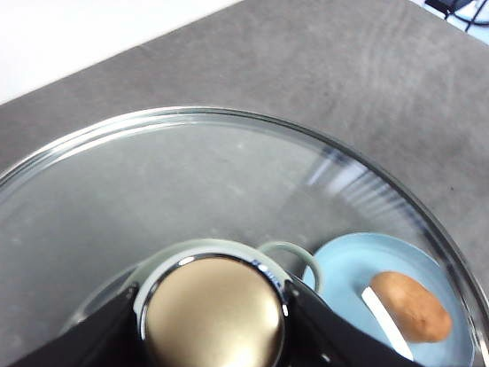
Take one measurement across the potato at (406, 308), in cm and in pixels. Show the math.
Real size: about 5.0 cm
Opposite edges: (392, 318), (431, 293)
Apparent size = sqrt((431 - 392)^2 + (318 - 293)^2) = 46 px
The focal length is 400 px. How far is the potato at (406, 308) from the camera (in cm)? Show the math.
Depth = focal length * real size / apparent size = 400 * 5.0 / 46 = 43.5 cm
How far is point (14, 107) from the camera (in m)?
0.620
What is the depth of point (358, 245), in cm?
51.5
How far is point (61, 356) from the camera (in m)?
0.085
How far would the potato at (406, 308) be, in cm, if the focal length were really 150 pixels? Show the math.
Depth = focal length * real size / apparent size = 150 * 5.0 / 46 = 16.3 cm
